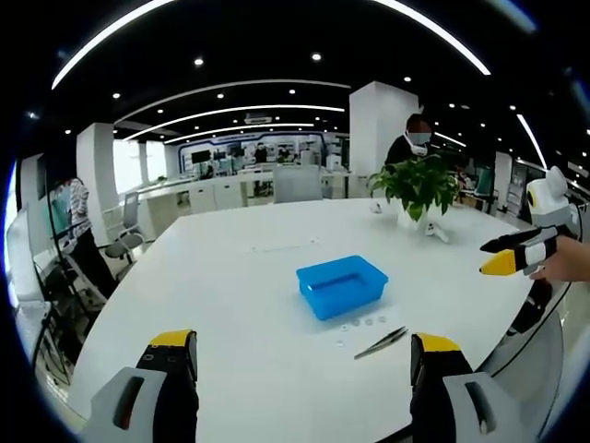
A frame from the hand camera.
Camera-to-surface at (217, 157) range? 15.6 feet.
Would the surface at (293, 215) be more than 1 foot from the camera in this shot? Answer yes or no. Yes.
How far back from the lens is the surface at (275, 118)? 15.6 feet.
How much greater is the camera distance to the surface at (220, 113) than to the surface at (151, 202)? 6.1 feet.
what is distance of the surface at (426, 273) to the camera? 1.5 feet.
